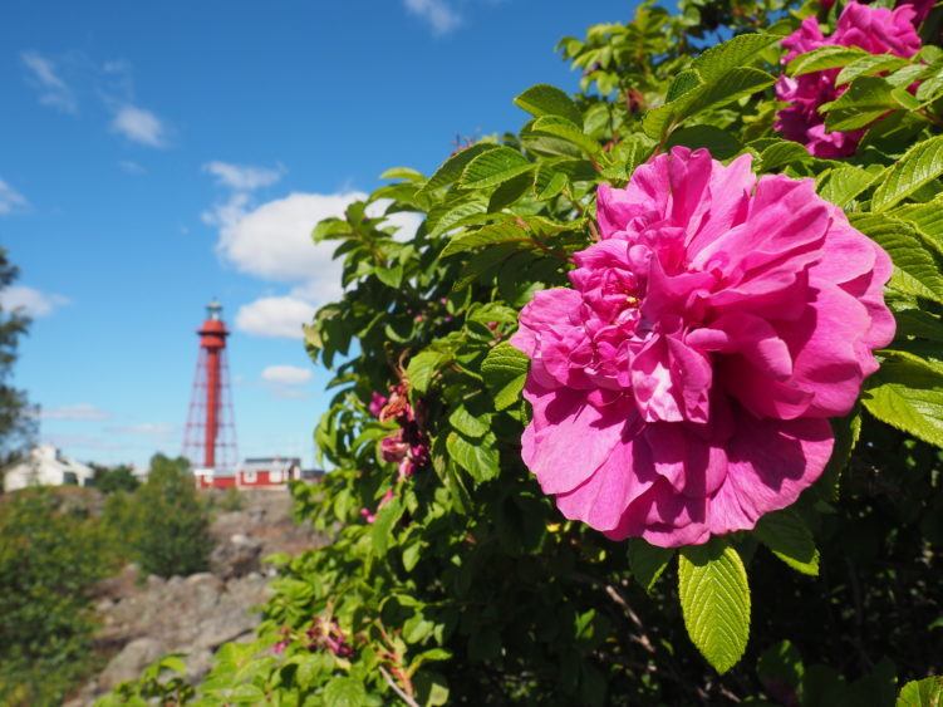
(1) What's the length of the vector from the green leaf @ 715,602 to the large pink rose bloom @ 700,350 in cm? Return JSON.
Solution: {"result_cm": 6.2}
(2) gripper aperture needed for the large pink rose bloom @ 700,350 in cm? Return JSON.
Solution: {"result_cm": 9.8}
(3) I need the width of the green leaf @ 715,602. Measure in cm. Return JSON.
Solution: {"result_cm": 1.7}
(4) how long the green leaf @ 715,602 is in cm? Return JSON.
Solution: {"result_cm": 3.1}
